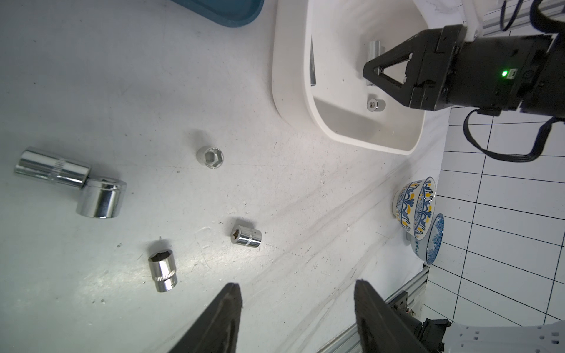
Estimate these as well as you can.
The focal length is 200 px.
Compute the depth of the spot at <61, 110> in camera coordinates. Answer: 11.3 centimetres
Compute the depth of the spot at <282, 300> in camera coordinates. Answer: 25.7 centimetres
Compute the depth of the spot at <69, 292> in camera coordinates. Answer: 12.7 centimetres
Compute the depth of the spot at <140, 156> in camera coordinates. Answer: 13.9 centimetres
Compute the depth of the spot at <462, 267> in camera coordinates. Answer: 59.9 centimetres
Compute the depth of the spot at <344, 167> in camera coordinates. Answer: 30.0 centimetres
